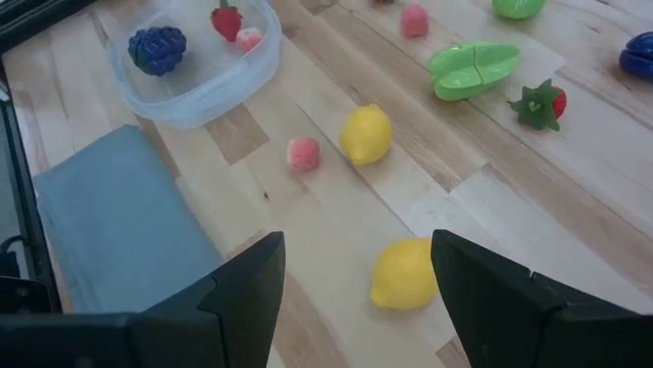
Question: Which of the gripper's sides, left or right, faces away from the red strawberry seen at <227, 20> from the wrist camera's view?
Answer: right

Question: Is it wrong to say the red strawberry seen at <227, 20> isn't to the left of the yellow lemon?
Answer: yes

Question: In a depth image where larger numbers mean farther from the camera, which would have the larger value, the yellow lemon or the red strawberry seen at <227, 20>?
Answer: the red strawberry

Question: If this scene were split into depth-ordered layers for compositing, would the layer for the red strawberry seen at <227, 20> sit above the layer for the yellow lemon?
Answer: no

